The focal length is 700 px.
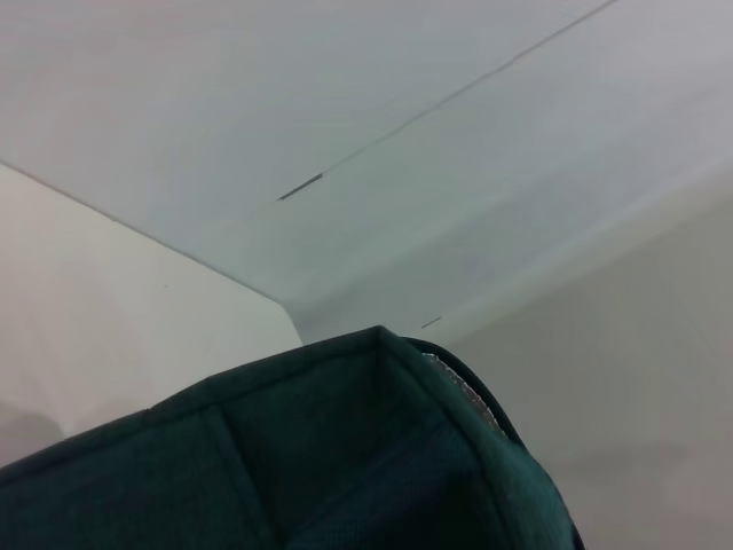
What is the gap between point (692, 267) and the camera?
1.472 meters

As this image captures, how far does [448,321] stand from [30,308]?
100.0 centimetres

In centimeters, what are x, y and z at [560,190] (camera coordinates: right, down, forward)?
(26.7, -11.6, 92.8)

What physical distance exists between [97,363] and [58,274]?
59 mm

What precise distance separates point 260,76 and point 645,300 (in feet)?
4.078

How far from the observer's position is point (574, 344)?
1500 mm

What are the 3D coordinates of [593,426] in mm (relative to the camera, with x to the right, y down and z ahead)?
(496, 315, 1488)

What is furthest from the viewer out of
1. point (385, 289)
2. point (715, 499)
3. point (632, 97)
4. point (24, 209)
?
point (715, 499)

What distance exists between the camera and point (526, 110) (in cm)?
66.8

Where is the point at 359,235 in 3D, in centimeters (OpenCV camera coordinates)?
(0.0, -4.7, 76.0)

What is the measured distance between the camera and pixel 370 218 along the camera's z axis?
0.733 metres

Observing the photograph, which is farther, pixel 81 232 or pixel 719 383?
pixel 719 383

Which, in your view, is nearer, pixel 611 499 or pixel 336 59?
pixel 336 59

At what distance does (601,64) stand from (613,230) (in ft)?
2.158

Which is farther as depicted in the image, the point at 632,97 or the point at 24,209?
the point at 632,97

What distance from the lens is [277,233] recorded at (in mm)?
666

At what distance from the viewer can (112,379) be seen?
42.3cm

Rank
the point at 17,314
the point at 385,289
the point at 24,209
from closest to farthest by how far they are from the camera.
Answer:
the point at 17,314
the point at 24,209
the point at 385,289

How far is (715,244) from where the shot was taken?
1.465 m

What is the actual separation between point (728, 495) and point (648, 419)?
21.4 cm

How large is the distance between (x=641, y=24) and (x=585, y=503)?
1135 mm

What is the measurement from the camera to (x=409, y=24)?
474 millimetres

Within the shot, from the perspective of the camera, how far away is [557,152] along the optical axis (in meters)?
0.802
